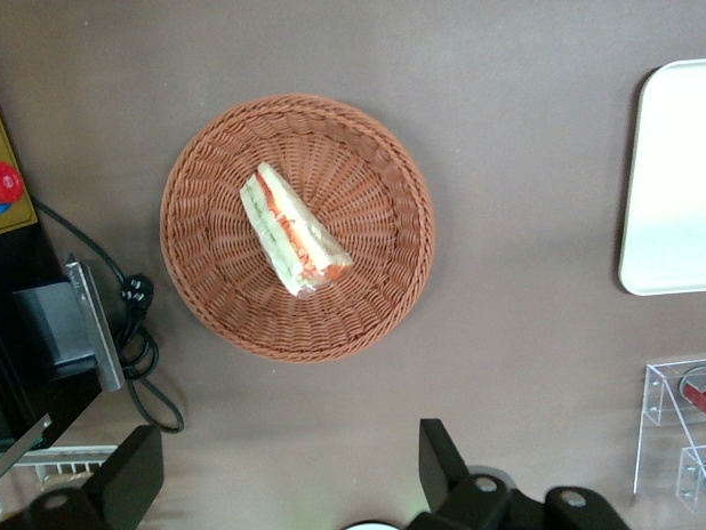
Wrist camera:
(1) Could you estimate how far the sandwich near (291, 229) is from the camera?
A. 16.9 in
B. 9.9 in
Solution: A.
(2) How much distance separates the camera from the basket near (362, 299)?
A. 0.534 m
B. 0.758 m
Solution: A.
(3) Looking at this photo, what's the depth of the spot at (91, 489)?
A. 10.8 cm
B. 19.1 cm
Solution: A.
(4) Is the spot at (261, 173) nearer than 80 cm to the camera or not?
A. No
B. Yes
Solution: B.
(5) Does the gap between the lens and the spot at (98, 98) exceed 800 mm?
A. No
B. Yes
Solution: A.
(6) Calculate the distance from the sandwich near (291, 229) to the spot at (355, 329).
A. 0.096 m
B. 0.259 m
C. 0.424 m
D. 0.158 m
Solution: D.
